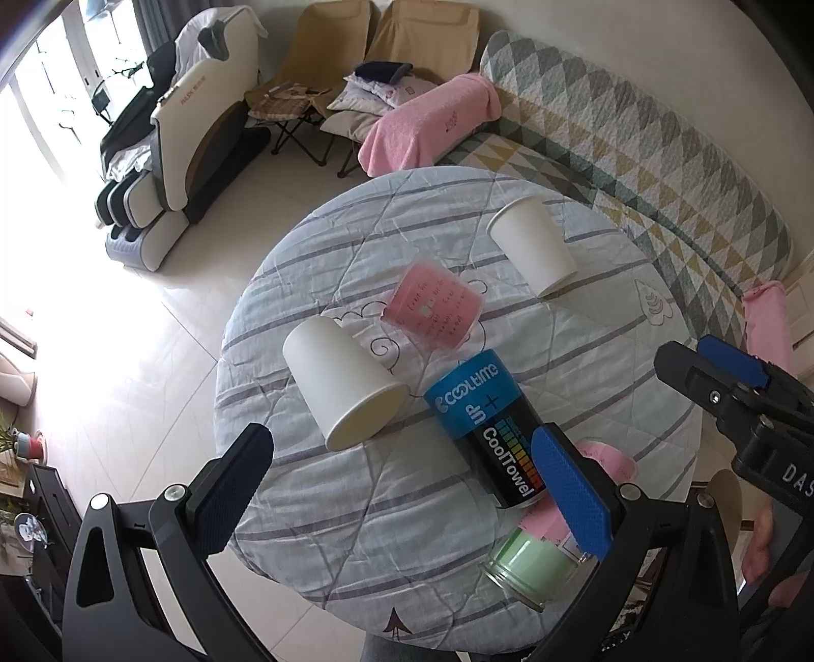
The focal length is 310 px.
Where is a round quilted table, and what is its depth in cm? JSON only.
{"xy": [356, 535], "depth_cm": 21.0}
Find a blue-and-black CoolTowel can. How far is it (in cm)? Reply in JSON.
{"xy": [489, 433], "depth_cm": 19.3}
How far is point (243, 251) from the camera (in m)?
1.229
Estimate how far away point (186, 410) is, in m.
0.945
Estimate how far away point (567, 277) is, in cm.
26.9
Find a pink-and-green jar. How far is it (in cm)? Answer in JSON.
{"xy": [545, 550], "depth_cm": 15.5}
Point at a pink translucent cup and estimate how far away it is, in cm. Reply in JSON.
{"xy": [435, 311], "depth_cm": 23.7}
